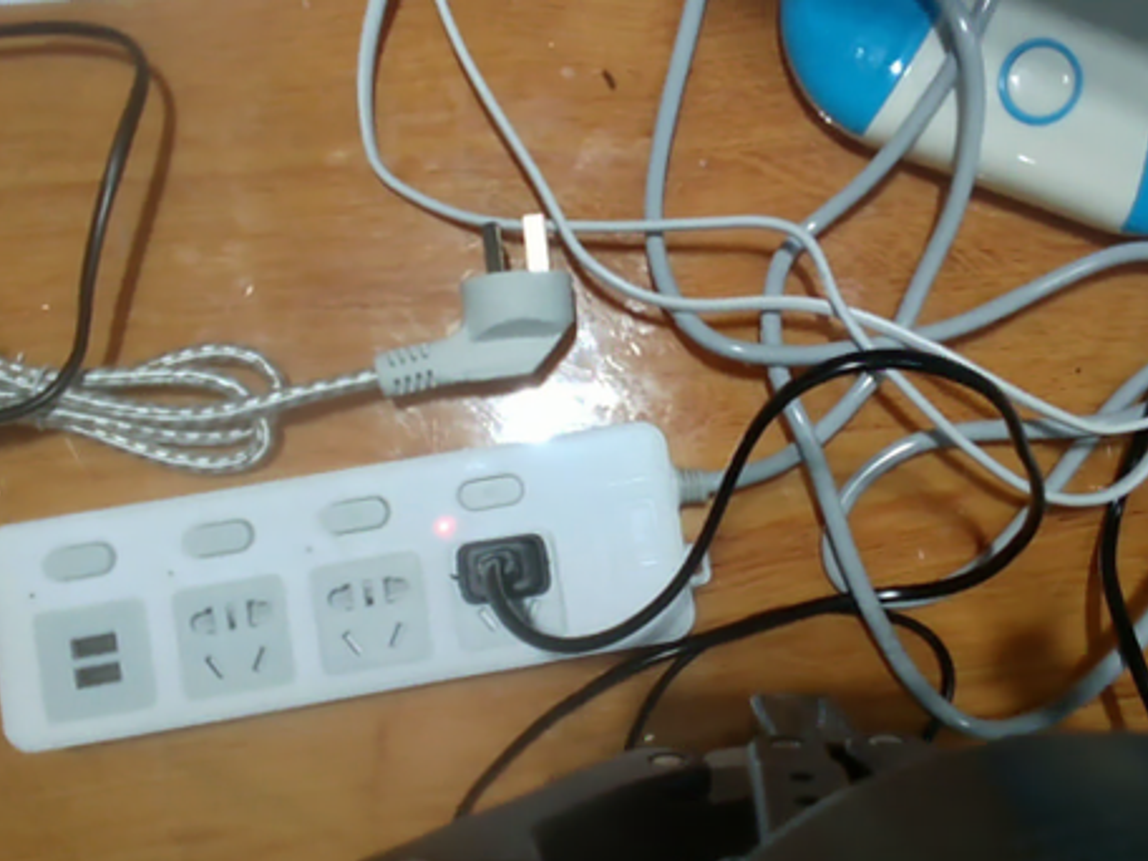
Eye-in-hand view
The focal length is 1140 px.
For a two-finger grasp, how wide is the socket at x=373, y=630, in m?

0.034 meters

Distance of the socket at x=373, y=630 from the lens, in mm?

350 millimeters

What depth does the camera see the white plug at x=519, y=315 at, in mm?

355 millimeters

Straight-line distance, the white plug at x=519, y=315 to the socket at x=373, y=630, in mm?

107 millimeters

